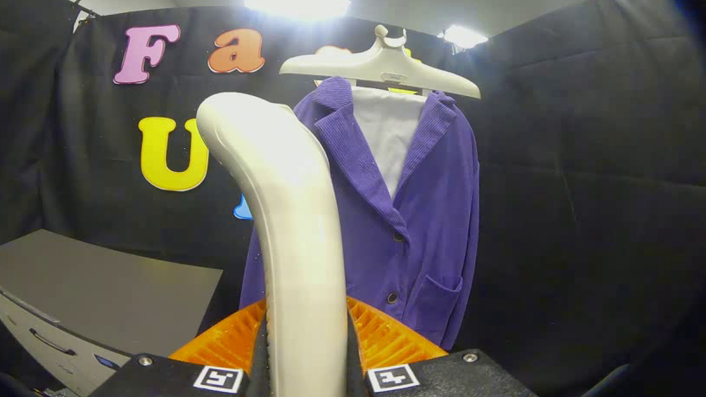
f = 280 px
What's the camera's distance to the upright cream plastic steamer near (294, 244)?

10.8 cm

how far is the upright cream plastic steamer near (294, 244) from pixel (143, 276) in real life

49.8 cm

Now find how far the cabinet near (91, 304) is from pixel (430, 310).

58.3 cm

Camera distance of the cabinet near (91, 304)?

26.7 cm

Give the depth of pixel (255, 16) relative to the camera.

92.2 cm

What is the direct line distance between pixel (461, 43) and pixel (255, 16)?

96.7 cm

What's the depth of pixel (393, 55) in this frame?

46.5 cm

